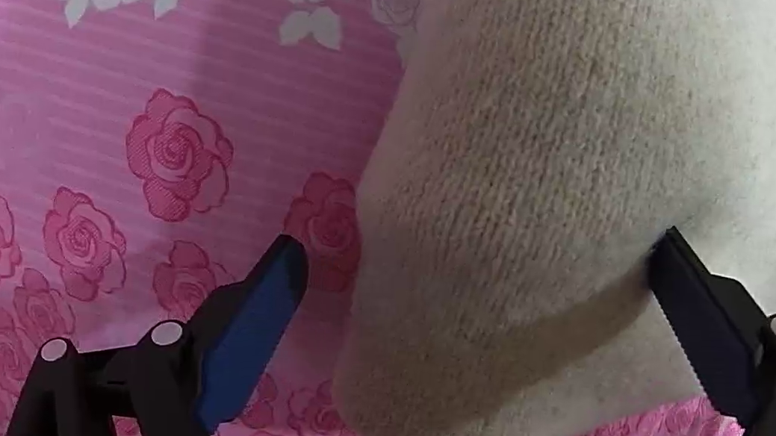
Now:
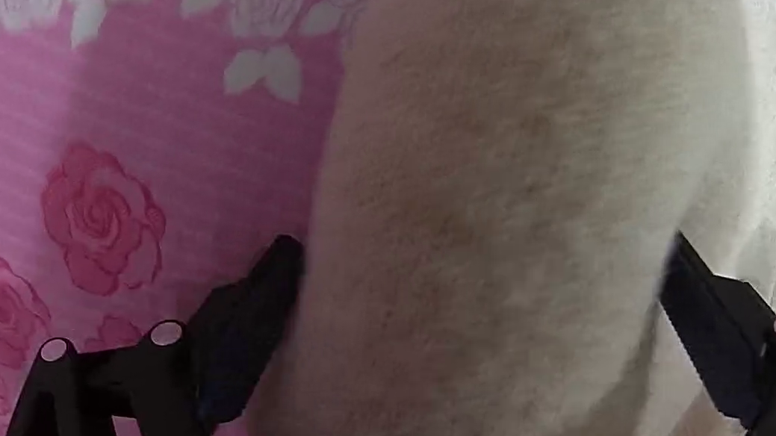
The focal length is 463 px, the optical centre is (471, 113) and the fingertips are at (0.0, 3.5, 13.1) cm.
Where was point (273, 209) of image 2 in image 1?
[321, 135]
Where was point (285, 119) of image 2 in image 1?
[329, 62]
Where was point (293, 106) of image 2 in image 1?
[336, 51]
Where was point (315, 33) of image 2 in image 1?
out of view
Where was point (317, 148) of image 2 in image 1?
[357, 84]
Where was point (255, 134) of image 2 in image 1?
[306, 74]
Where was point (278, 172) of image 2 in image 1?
[325, 104]
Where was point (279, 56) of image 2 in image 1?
[322, 14]
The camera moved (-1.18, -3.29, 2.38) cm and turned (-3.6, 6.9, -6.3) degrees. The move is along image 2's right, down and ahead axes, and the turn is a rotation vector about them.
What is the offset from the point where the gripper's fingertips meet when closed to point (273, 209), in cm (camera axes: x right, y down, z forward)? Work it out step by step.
Match in image 1: (321, 135)
Lens distortion: noticeable, but triangulation still works here
Corrected for the turn = (321, 135) rotated by (3.6, -6.9, 6.3) degrees = (257, 86)
Disparity in y = 86 - 209 = -123 px
Pixels from centre = 86 - 113 = -27 px
Depth = (focal length * move down - pixels from centre * move ahead) / disparity = (463 * (-3.29) - (-27) * 2.38) / (-123) = (-1523.27 - (-64.26)) / (-123) = -1459.01 / (-123) = 11.9 cm
Right of the camera: about -5.5 cm
Down from the camera: about 2.7 cm
From the fingertips = (right, down, depth) - fingertips = (-5.5, 2.7, 11.9) - (0.0, 3.5, 13.1) = (-5.5, -0.8, -1.2) cm
If I closed now, would that point be between the fingertips? no
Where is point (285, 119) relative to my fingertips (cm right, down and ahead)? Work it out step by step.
Match in image 1: (329, 62)
Lens distortion: small
Corrected for the turn = (329, 62) rotated by (3.6, -6.9, 6.3) degrees = (272, 10)
Disparity in y = 10 - 119 = -109 px
Pixels from centre = 10 - 113 = -103 px
Depth = (focal length * move down - pixels from centre * move ahead) / disparity = (463 * (-3.29) - (-103) * 2.38) / (-109) = (-1523.27 - (-245.14)) / (-109) = -1278.13 / (-109) = 11.7 cm
Right of the camera: about -5.0 cm
Down from the camera: about 0.2 cm
From the fingertips = (right, down, depth) - fingertips = (-5.0, 0.2, 11.7) - (0.0, 3.5, 13.1) = (-5.0, -3.3, -1.4) cm
If I closed now, would that point be between the fingertips? no
